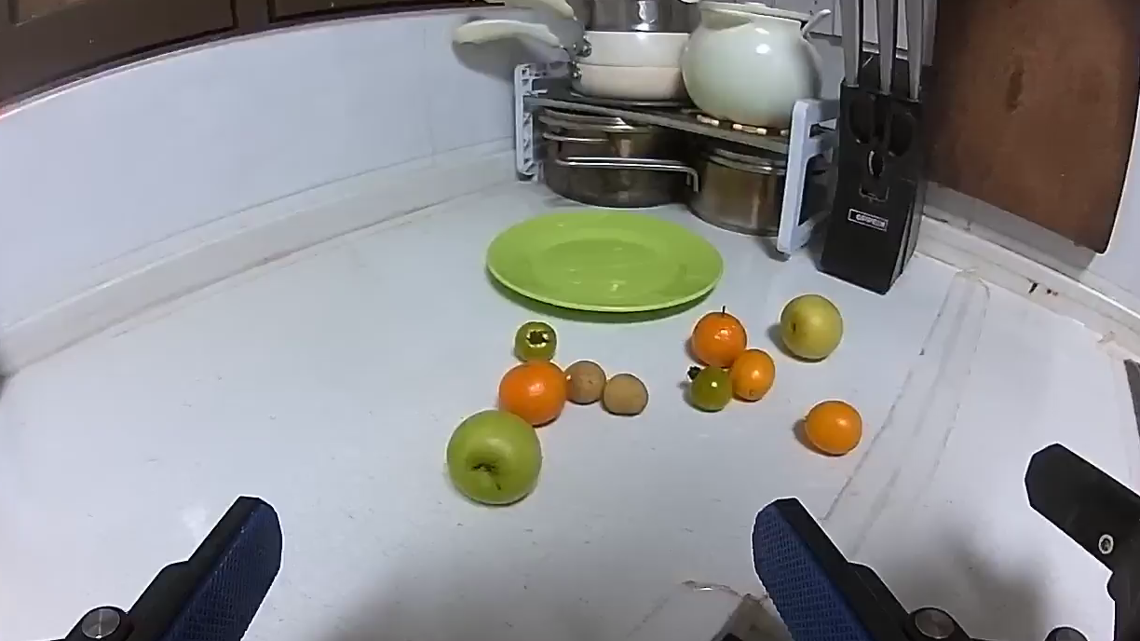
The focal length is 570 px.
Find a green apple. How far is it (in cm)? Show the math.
Position in the image: (494, 457)
Endpoints: (494, 410), (494, 506)
Span in the image = 506 − 410 = 96 px
Physical span ≈ 5.0 cm
Depth = focal length × physical span / span in the image = 570 × 5.0 / 96 = 29.7 cm
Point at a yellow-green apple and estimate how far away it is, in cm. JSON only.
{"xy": [810, 327], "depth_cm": 37.8}
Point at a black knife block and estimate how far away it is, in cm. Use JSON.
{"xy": [878, 192], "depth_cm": 45.9}
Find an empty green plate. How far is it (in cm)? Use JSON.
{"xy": [603, 265], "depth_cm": 54.1}
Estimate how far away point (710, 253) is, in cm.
52.2
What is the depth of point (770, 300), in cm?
48.3
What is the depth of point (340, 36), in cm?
55.6
